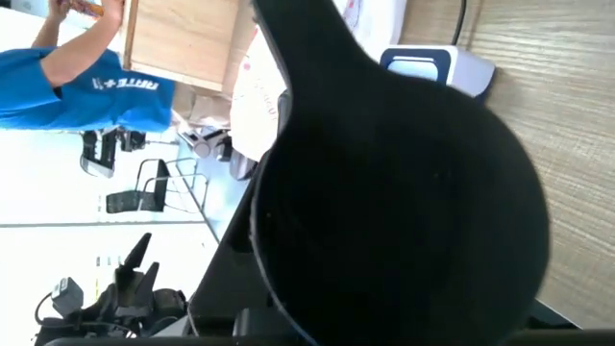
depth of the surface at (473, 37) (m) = 0.32
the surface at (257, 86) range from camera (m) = 0.48
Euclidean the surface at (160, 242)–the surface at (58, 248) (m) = 0.66
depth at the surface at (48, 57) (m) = 0.83
